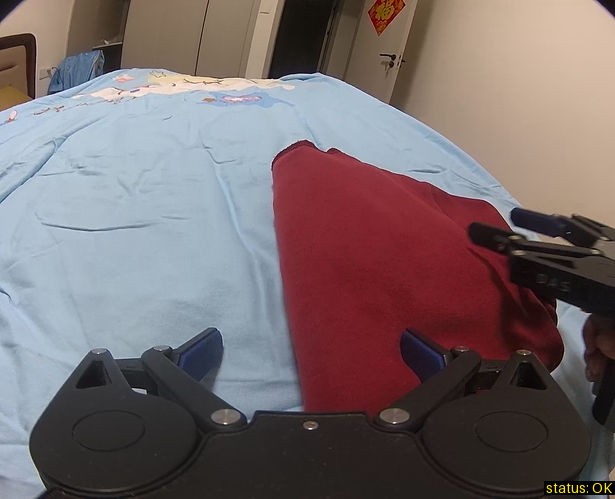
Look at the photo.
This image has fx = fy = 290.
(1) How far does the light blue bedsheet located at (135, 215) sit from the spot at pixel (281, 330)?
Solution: 6.8 inches
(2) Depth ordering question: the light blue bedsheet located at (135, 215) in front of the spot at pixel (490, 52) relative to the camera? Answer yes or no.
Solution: yes
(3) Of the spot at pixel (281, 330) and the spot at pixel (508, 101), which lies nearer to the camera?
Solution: the spot at pixel (281, 330)
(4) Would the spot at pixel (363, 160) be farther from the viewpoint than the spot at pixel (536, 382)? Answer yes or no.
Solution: yes
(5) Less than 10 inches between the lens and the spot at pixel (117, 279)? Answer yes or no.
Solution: yes
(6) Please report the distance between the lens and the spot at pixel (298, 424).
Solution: 2.3 inches
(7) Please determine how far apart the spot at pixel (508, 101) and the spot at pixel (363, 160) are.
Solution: 60.7 inches
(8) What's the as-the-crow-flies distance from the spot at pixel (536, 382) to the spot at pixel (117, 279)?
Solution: 8.9 inches
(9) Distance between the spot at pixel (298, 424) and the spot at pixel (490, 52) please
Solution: 85.2 inches
